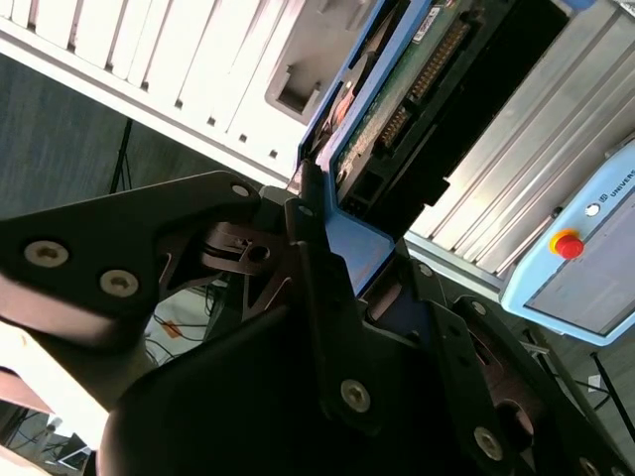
Q1. Camera-wise, the spot at pixel (523, 96) or the spot at pixel (438, 143), which is closer?
A1. The spot at pixel (438, 143) is nearer the lens.

Q2. Figure out whether the spot at pixel (264, 356) or the spot at pixel (576, 110) is nearer the camera.
A2. Closer: the spot at pixel (264, 356)

Q3. Need the farther of the spot at pixel (265, 235) and the spot at pixel (145, 236) from the camera.
A3. I think the spot at pixel (265, 235).

Q4. In this picture, how far from the camera is the spot at pixel (478, 155)?
A4. I'd say 47.1 centimetres.

Q5. Determine the distance from the spot at pixel (264, 356) to the spot at pixel (478, 155).
A5. About 46.4 centimetres, straight-line.

Q6. How far from the spot at pixel (576, 110) is the spot at pixel (145, 236)?
A6. That's roughly 51.3 centimetres.

